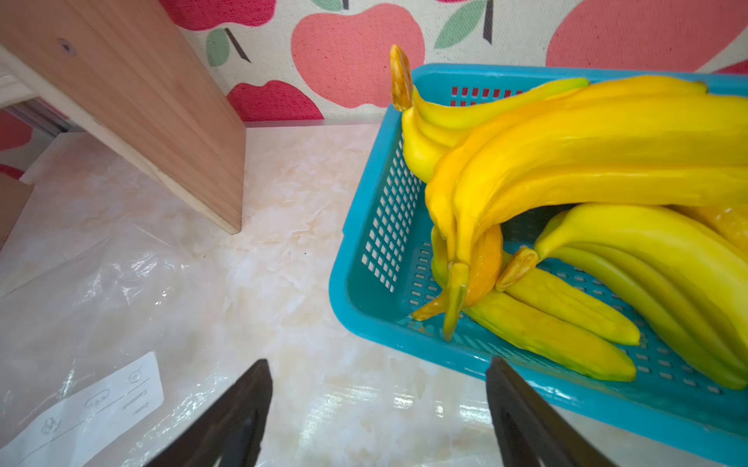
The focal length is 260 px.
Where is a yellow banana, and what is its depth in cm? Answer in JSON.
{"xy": [531, 329], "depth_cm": 21.0}
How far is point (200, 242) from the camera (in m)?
0.353
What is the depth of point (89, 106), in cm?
19.0
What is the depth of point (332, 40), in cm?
36.2
